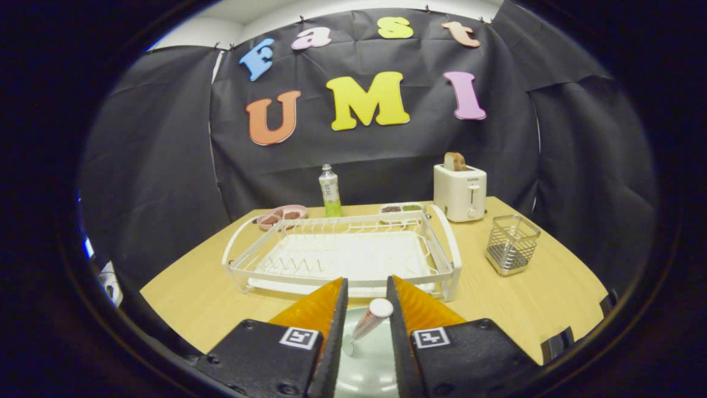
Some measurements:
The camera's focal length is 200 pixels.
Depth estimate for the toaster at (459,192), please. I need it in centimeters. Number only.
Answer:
48.9
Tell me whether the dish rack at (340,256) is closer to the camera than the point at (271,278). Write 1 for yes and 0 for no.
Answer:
0
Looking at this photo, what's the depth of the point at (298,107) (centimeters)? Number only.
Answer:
79.2
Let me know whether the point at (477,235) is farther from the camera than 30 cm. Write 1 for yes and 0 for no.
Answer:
1
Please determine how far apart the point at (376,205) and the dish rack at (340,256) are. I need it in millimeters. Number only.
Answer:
421
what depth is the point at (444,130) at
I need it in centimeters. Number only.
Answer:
73.0
